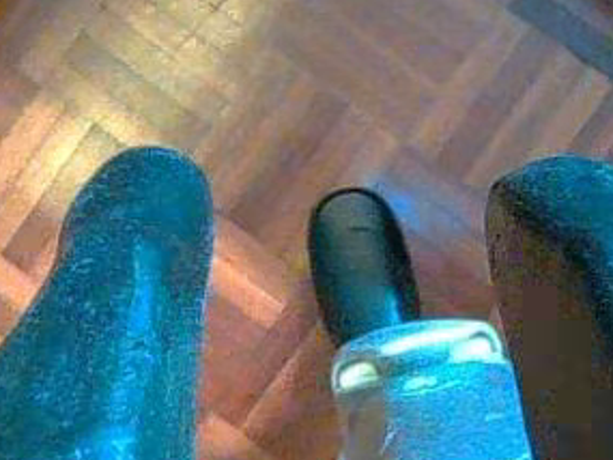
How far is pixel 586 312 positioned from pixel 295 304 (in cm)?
59.8

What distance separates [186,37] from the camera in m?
0.651

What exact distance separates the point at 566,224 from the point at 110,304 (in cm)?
4.3

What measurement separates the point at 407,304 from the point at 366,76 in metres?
0.173

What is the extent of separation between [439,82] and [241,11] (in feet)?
0.527

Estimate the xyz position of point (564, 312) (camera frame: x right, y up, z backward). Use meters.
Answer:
(0.023, -0.007, -0.081)

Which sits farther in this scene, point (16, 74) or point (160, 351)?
point (16, 74)

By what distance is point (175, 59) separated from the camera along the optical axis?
2.140ft

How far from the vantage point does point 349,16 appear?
64.9 cm

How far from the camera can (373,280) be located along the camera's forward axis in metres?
0.627

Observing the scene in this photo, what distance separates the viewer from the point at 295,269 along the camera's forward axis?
667mm

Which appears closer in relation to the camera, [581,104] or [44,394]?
[44,394]

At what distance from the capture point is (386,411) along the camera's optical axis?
0.832 ft

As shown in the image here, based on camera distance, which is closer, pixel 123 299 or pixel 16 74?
pixel 123 299

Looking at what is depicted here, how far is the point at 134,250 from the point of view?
74 millimetres

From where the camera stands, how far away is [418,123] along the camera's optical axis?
0.657 meters

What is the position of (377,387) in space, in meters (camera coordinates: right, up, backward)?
(0.022, -0.050, -0.285)

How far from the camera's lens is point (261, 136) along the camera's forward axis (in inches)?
25.89

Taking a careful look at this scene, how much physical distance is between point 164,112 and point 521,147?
0.273 metres

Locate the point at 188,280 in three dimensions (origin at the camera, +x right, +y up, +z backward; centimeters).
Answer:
(-1.1, -0.4, -7.8)

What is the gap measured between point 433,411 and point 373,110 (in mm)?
440
